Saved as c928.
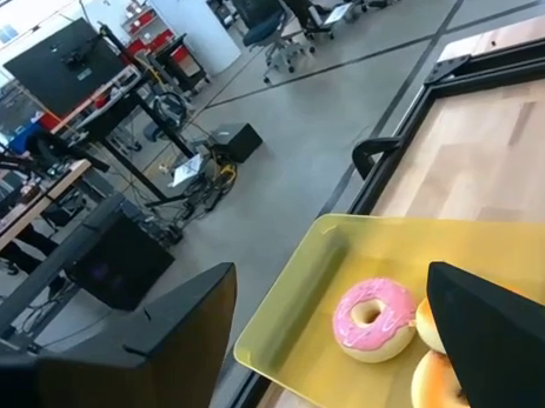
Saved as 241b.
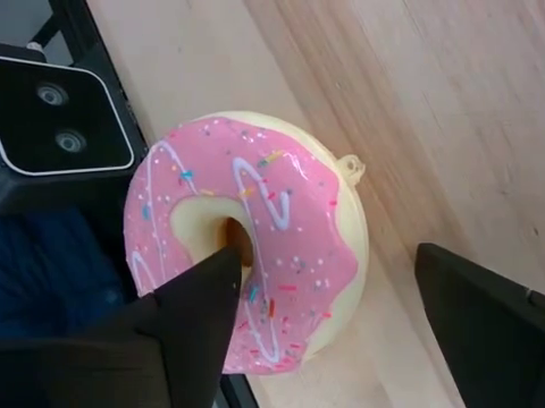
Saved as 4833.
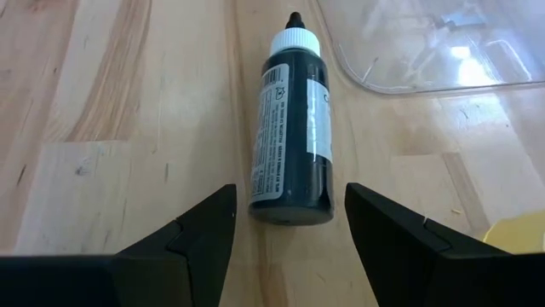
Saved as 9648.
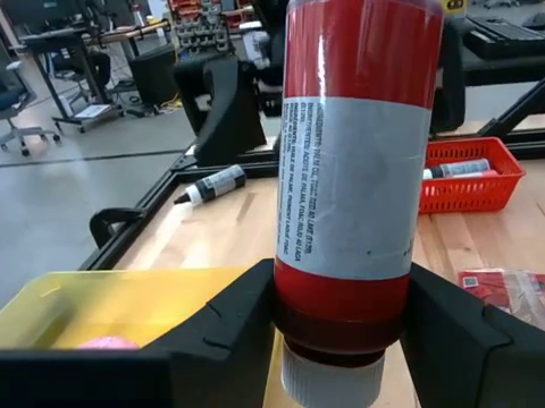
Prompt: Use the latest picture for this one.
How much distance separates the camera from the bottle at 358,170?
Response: About 0.07 meters.

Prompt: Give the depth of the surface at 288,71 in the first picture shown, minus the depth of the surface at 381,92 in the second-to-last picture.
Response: 4.43 meters.

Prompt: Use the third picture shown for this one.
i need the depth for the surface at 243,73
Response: About 0.16 meters.

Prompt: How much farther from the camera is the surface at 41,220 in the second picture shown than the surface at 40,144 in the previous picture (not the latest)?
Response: 0.37 meters.

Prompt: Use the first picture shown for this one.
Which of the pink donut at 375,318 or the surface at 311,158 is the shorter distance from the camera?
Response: The pink donut at 375,318.

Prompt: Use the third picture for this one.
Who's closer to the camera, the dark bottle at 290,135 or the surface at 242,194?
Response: The dark bottle at 290,135.

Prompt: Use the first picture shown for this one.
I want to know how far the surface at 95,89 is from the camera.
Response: About 3.00 meters.

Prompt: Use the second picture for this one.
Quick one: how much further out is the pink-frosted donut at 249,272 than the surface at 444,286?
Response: About 0.02 meters.

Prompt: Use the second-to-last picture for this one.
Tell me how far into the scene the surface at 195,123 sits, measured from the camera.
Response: About 0.14 meters.

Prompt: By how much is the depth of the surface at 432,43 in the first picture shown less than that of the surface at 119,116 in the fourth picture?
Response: 1.82 meters.

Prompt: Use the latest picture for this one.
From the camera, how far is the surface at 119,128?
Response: About 4.28 meters.

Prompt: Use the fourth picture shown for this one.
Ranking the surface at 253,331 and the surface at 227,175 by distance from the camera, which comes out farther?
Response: The surface at 227,175.

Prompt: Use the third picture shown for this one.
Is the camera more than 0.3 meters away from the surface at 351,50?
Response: Nope.

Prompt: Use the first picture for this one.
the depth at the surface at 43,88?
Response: About 2.76 meters.

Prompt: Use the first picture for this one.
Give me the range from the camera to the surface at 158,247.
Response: About 2.82 meters.

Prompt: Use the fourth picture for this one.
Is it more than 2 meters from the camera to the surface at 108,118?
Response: Yep.

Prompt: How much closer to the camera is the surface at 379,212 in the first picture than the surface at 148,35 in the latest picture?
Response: 4.69 meters.

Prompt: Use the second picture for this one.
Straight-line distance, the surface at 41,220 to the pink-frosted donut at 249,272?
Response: About 0.49 meters.

